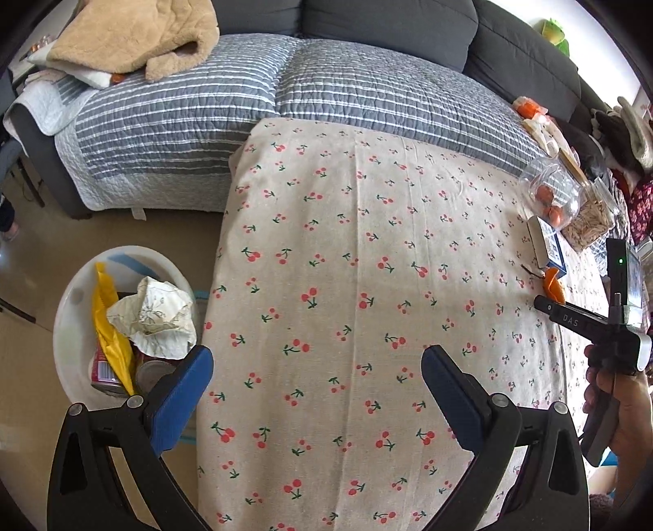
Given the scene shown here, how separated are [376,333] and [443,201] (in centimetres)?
19.2

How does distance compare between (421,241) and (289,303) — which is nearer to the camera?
(289,303)

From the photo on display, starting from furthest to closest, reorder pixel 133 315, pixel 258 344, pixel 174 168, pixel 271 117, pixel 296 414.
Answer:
pixel 174 168, pixel 271 117, pixel 258 344, pixel 296 414, pixel 133 315

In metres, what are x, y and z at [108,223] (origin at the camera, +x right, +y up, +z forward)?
(-0.630, 0.158, 0.541)

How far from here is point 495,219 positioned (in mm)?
278

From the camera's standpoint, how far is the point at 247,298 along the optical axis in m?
0.194

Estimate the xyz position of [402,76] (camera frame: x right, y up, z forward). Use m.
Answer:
(0.160, 0.384, 0.350)

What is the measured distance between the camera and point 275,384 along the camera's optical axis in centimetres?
16.5

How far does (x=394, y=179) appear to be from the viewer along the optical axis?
0.273m

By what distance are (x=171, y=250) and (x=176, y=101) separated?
0.360 m

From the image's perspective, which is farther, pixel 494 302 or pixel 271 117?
pixel 271 117

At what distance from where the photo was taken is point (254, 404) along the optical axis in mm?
158

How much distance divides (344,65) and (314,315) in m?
0.453

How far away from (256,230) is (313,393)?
0.149 metres

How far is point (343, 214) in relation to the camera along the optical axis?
23.7cm

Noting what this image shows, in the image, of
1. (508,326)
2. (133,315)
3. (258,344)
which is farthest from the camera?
(508,326)

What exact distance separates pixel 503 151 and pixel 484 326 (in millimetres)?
352

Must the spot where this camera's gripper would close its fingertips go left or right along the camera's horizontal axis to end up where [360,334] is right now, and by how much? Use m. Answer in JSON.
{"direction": "right", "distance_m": 0.031}

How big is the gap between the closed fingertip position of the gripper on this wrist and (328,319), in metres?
0.059

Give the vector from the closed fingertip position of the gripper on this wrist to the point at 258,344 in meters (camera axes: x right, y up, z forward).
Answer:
(-0.045, -0.016, 0.049)

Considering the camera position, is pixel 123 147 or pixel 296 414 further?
pixel 123 147

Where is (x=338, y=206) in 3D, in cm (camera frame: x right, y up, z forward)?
(1.9, 6.8, 24.1)

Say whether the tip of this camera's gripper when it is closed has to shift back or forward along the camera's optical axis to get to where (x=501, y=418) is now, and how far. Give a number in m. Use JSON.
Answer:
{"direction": "back", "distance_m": 0.080}

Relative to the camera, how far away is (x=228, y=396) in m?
0.159

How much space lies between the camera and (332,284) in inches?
8.00

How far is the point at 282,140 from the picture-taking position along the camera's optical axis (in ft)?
0.903

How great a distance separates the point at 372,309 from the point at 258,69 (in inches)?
16.57
